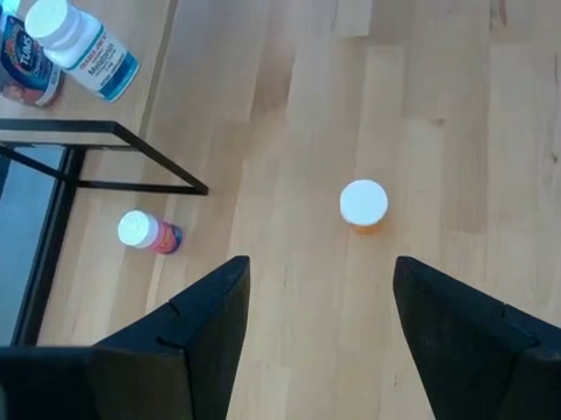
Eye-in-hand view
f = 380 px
If someone accidentally deleted half the image and the pink bottle at x=145, y=232 survived, which half went, right or left? -> right
If the white bottle at x=82, y=47 and the white cap at x=362, y=194 traded places, would the white cap at x=362, y=194 end up to the right or left of the white bottle at x=82, y=47? -> left
Suppose the picture is mirrored top-to-bottom. Is the white bottle at x=82, y=47 then to the left or right of the white cap at x=362, y=194? -> left
Turn the image a quarter turn counterclockwise. Which of the pink bottle at x=145, y=232 or the white bottle at x=82, y=47 would then be further right? -> the pink bottle
Suppose a haze effect is added that grows stronger toward the top of the picture; which of the white bottle at x=82, y=47 or the pink bottle at x=145, y=232 looks hazier? -> the white bottle
